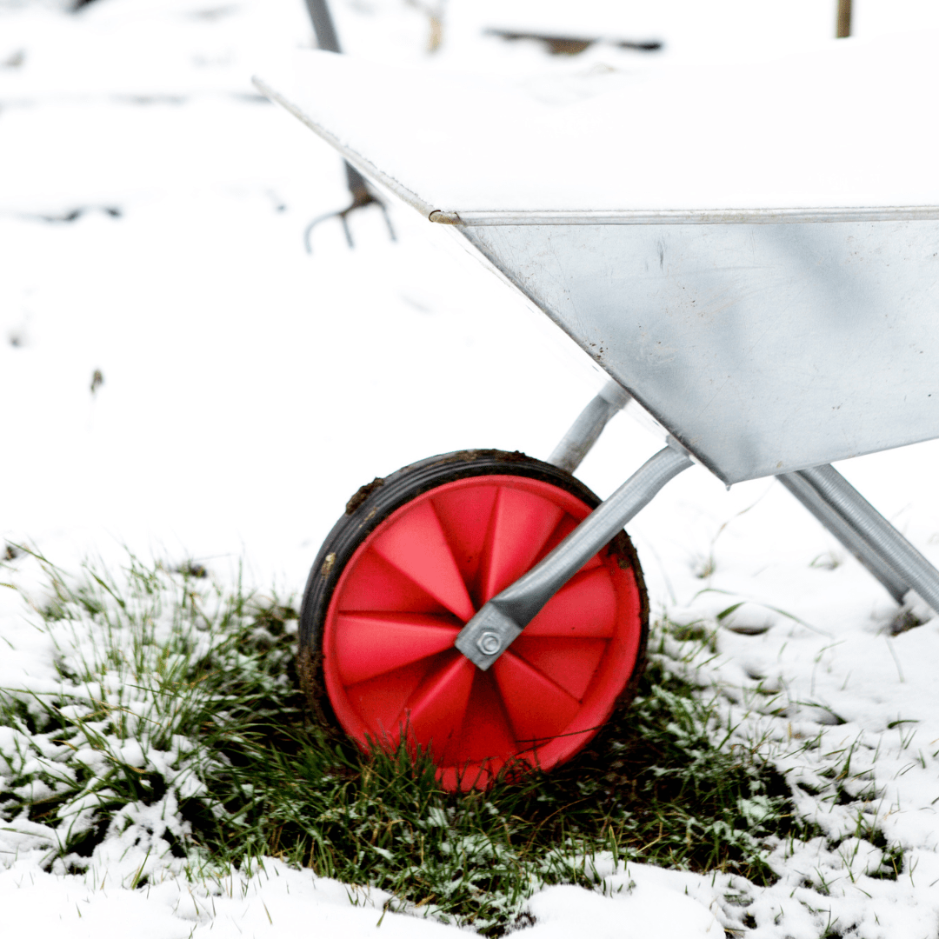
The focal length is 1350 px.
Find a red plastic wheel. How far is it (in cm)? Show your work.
Pixel: (436, 600)
Edges: (302, 634), (645, 617)
Size in the image = sqrt((645 - 302)**2 + (634 - 617)**2) = 343 px
Real size ~ 35.8 cm
Depth = focal length * real size / size in the image = 1350 * 35.8 / 343 = 140.9 cm
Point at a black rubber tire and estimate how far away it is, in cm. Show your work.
Pixel: (394, 501)
Edges: (306, 588), (599, 501)
Size in the image = sqrt((599 - 306)**2 + (588 - 501)**2) = 306 px
Real size ~ 30.9 cm
Depth = focal length * real size / size in the image = 1350 * 30.9 / 306 = 136.3 cm
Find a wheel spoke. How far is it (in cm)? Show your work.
Pixel: (388, 642)
Edges: (335, 653), (458, 627)
Size in the image = sqrt((458 - 335)**2 + (653 - 627)**2) = 126 px
Real size ~ 13.0 cm
Depth = focal length * real size / size in the image = 1350 * 13.0 / 126 = 139.3 cm
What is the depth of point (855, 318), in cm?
122.6
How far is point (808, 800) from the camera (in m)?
1.402
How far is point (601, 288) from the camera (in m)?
1.180
